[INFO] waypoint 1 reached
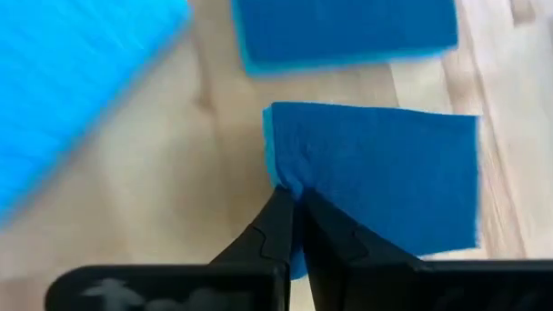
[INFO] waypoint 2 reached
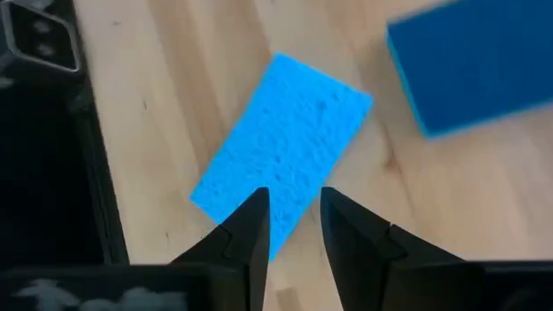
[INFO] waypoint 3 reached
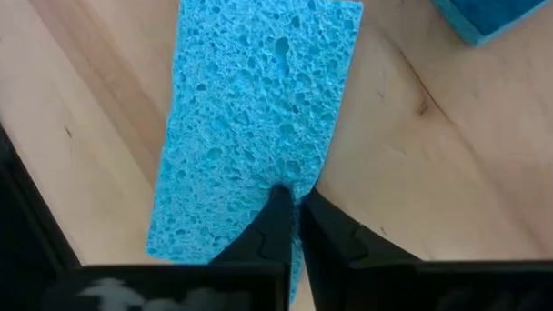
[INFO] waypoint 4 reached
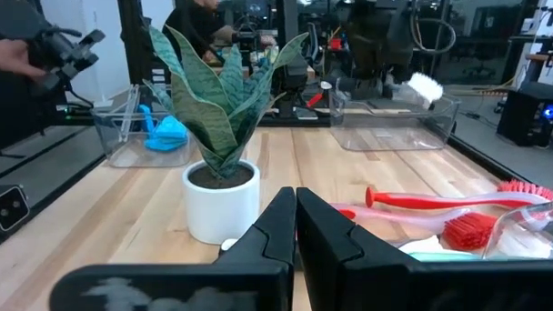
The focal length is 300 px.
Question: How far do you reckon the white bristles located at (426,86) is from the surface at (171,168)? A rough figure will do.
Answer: about 519 millimetres

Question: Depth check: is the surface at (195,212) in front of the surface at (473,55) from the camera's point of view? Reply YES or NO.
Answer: YES

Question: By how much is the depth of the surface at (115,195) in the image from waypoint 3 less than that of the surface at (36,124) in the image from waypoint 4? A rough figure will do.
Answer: 2978 millimetres

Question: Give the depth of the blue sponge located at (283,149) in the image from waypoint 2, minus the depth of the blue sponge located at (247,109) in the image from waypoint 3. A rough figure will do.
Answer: 68 millimetres

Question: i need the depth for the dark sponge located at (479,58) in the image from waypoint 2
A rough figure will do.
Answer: about 144 millimetres

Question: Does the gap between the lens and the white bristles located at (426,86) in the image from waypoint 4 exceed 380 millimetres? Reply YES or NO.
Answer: YES

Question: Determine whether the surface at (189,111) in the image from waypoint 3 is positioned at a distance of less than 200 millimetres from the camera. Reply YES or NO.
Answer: YES

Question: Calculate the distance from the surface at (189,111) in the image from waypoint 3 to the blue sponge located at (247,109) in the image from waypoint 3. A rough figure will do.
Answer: about 22 millimetres

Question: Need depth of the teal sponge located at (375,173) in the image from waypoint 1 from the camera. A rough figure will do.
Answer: about 128 millimetres

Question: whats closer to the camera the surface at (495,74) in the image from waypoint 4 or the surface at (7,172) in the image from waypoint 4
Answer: the surface at (7,172) in the image from waypoint 4

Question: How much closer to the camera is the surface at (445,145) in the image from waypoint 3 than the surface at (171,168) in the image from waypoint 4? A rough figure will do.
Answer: 443 millimetres

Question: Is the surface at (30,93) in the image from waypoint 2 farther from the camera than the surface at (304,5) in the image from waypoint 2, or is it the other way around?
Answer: the surface at (30,93) in the image from waypoint 2

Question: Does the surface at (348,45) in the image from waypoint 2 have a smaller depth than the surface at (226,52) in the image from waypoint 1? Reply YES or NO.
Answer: NO

